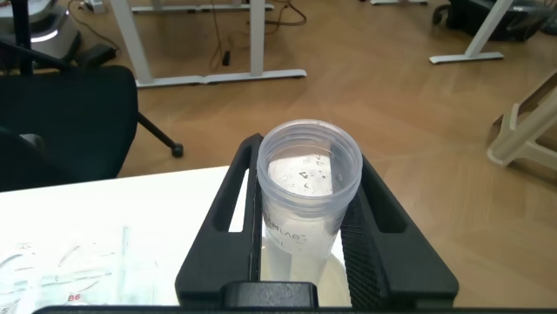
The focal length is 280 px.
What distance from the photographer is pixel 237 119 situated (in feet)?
4.495

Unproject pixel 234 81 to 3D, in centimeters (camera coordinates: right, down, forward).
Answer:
(-23.2, -43.8, 157.7)

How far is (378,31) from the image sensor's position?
6.701 feet

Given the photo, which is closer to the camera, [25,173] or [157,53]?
[25,173]

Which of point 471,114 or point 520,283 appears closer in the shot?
point 520,283

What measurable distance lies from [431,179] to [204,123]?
1.044 metres

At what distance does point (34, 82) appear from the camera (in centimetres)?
82.5

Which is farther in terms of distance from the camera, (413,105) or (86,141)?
(413,105)

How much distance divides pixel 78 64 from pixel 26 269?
1731mm

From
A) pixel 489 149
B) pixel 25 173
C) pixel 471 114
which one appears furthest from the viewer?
pixel 471 114

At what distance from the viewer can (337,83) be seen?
5.309 ft

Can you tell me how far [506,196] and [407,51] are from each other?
1146 millimetres

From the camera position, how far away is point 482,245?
1021 millimetres

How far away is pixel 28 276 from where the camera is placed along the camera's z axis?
0.222 metres

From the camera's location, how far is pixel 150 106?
55.57 inches

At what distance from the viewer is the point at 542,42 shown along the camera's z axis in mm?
2074

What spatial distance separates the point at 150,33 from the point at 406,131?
1736 millimetres

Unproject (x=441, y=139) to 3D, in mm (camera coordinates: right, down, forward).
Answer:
(811, -103, 1375)

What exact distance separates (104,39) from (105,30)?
0.122m

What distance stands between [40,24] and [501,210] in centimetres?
240.1

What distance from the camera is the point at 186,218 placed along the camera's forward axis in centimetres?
27.0

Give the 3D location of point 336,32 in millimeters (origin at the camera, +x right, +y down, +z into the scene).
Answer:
(428, -904, 2000)

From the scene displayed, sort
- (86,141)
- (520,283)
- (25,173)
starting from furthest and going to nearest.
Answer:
1. (520,283)
2. (86,141)
3. (25,173)
